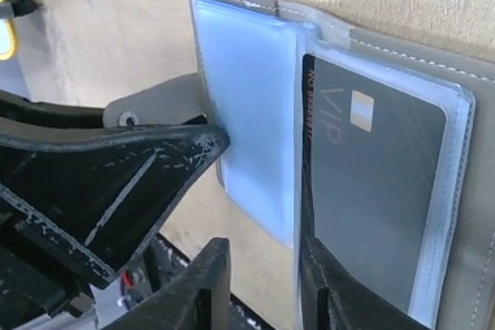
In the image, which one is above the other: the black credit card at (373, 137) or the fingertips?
the black credit card at (373, 137)
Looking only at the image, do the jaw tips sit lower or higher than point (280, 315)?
higher
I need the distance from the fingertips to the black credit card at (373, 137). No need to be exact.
5cm
